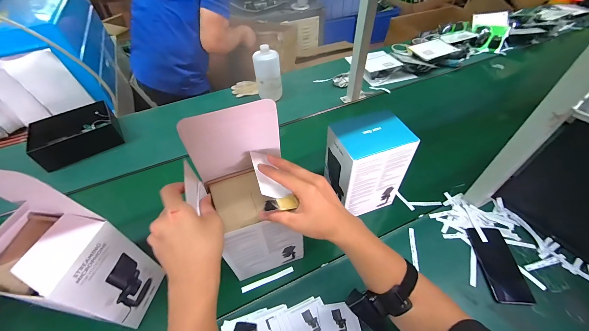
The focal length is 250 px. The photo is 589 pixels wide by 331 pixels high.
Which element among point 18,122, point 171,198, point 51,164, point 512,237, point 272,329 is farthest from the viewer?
point 18,122

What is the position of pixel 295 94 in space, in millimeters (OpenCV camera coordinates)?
(3, -302, 1053)

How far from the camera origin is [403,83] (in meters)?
1.076

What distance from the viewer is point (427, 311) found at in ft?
1.215

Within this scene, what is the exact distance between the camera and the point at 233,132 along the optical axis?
400mm

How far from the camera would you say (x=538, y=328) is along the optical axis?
0.467m

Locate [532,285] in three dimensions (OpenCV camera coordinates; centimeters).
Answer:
(49.6, 25.0, 51.5)

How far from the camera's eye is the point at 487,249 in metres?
0.563

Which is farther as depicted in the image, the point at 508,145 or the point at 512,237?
the point at 512,237

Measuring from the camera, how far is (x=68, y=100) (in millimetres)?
1088

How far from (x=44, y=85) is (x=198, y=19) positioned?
2.348ft

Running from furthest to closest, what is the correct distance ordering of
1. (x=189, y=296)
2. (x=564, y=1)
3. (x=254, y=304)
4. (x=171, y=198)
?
(x=564, y=1), (x=254, y=304), (x=171, y=198), (x=189, y=296)

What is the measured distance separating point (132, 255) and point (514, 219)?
86.6 cm

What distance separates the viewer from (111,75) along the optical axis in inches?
55.79

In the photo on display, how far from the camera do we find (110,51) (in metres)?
1.684

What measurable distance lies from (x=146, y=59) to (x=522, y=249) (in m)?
1.326

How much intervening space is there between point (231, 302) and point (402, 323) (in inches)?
13.15

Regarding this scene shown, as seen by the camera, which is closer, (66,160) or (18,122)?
(66,160)

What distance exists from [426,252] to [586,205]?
35.5cm

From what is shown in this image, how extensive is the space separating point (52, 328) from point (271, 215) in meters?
0.701

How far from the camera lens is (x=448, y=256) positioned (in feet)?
1.856

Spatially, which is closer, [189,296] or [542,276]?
[189,296]

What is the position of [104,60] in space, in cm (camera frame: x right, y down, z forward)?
(-105.8, -58.3, 137.5)
